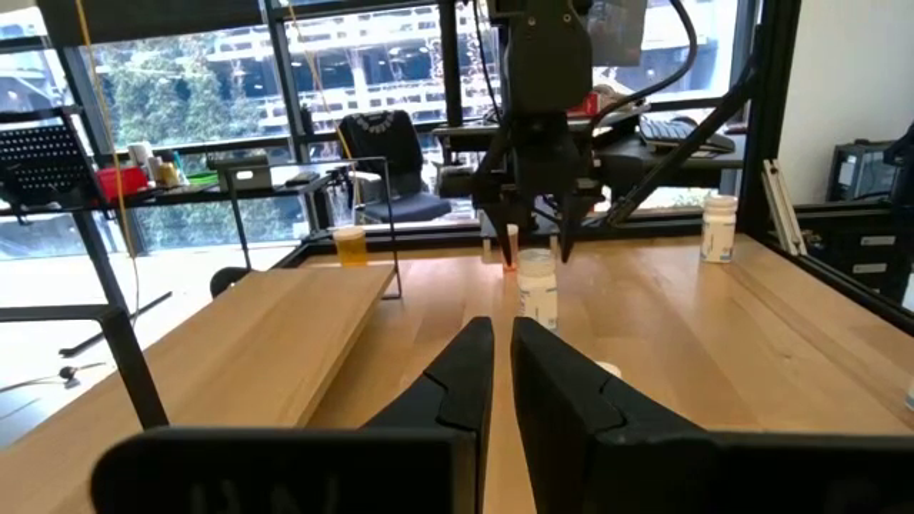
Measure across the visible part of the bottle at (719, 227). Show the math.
Real size ≈ 9.0 cm
Edges: (717, 262), (721, 195)
Apparent size = √((721 - 717)² + (262 - 195)²) = 67 px
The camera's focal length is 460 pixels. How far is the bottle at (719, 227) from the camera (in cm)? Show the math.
Depth = focal length × real size / apparent size = 460 × 9.0 / 67 = 61.8 cm
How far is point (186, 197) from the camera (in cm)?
202.2
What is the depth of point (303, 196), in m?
2.149
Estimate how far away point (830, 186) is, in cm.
291.9
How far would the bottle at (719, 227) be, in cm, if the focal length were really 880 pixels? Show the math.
Depth = focal length × real size / apparent size = 880 × 9.0 / 67 = 118.2 cm
